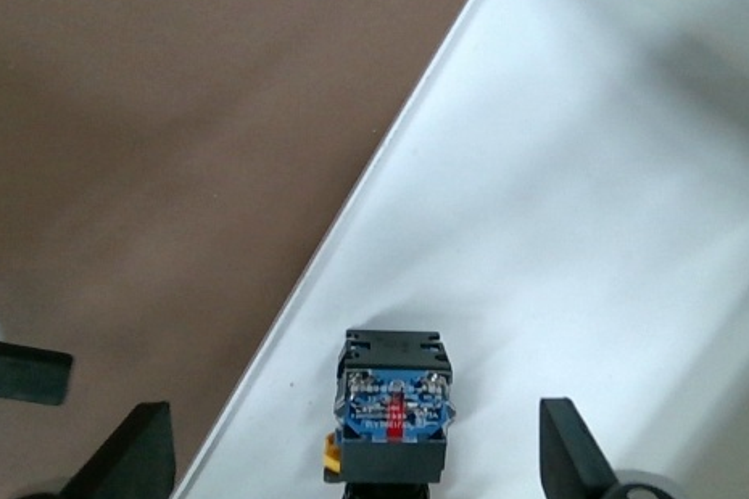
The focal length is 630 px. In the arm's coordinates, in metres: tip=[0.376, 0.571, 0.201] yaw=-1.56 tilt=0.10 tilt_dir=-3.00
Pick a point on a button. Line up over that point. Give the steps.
Button: at (392, 432)
Spot straight below the gripper: (358, 368)
Gap right in the picture ~ 0.010 m
Gap up in the picture ~ -0.019 m
Picture right, in the arm's axes = (cos(yaw), sin(yaw)) = (cos(-1.56), sin(-1.56)) = (0.011, -1.000)
Picture up, in the arm's axes = (-sin(yaw), cos(yaw)) = (1.000, 0.011)
Move = gap right * picture right + gap up * picture up = 0.010 * (0.011, -1.000) + (-0.019) * (1.000, 0.011) = (-0.019, -0.010) m
Goal = tip + move = (0.376, 0.571) + (-0.019, -0.010) = (0.357, 0.561) m
Distance to move = sqrt((-0.019)**2 + (-0.010)**2) = 0.021 m
Lined up already (within 0.02 m)? 0.021 >= 0.02, so no
